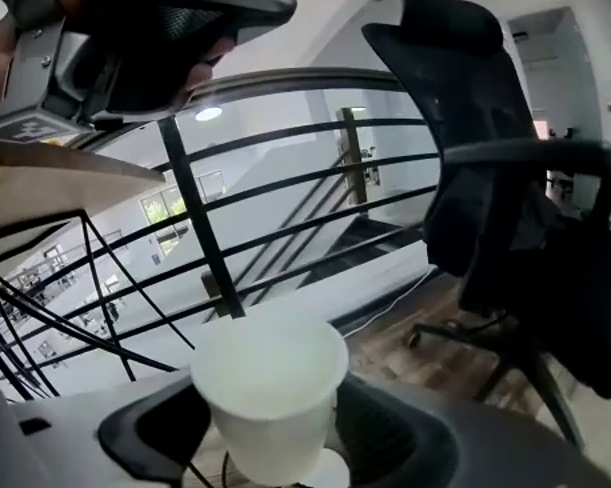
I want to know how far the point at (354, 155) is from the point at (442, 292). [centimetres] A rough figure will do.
198 centimetres
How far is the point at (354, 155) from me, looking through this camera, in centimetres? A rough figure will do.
243 centimetres
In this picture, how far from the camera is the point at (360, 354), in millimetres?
701 millimetres
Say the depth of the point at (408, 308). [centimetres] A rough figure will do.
89 centimetres
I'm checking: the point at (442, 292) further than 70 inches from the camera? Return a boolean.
false
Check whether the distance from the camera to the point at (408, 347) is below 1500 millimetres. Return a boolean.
true
